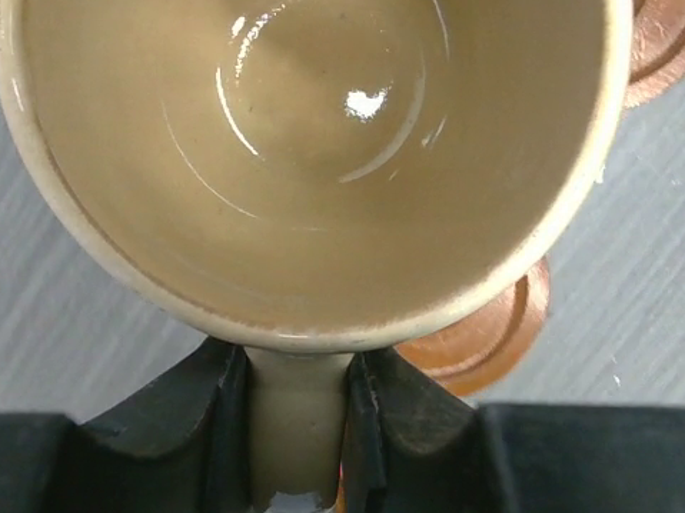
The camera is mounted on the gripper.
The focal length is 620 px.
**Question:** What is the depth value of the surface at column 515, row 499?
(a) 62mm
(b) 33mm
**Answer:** b

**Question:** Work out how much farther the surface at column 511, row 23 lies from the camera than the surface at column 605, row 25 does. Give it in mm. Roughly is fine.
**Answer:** 24mm

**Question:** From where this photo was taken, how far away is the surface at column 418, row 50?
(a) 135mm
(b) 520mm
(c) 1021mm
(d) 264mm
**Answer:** a

